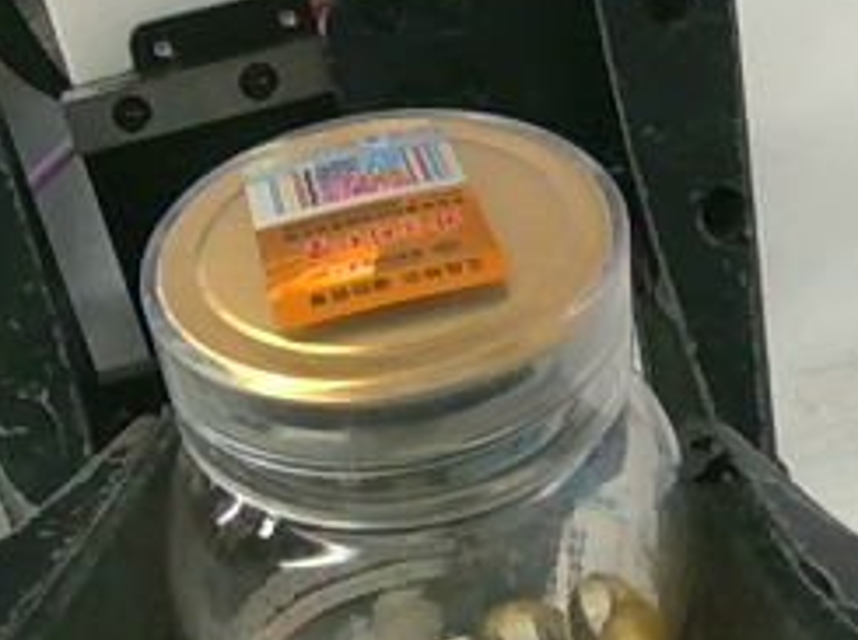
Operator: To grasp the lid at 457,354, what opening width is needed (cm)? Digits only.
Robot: 3.8
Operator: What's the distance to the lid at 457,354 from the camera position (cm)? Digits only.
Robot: 10.6
